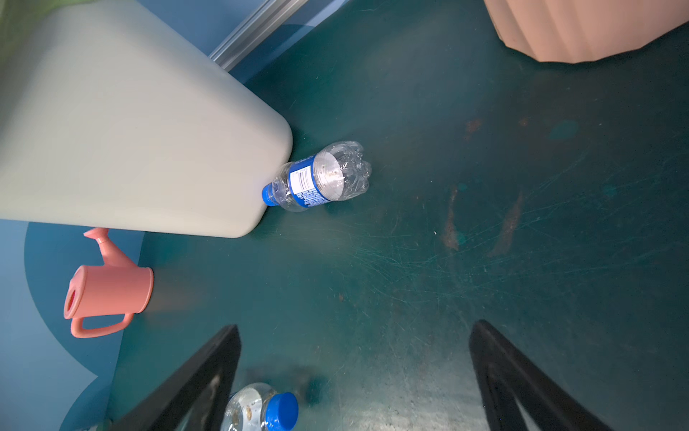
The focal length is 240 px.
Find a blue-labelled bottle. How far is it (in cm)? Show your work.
Location: (328, 177)
Opposite edges: (306, 158), (325, 202)
Span in pixels = √((325 - 306)² + (202 - 158)²) = 48 px
True span ≈ 5.2 cm
Depth = focal length × true span / span in pixels = 240 × 5.2 / 48 = 26.0 cm
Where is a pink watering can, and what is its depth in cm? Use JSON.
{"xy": [113, 288], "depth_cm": 49.3}
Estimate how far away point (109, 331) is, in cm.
51.7
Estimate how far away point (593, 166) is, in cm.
18.2
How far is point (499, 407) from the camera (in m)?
0.078
